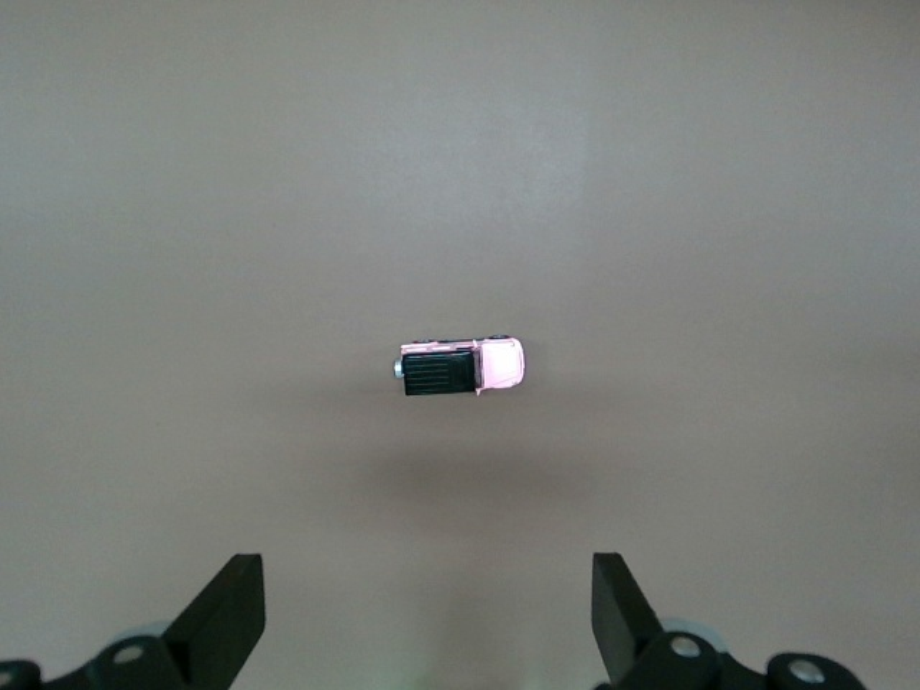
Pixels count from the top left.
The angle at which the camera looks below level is 81°.
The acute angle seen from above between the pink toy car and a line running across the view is 2°.
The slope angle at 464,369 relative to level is 8°.
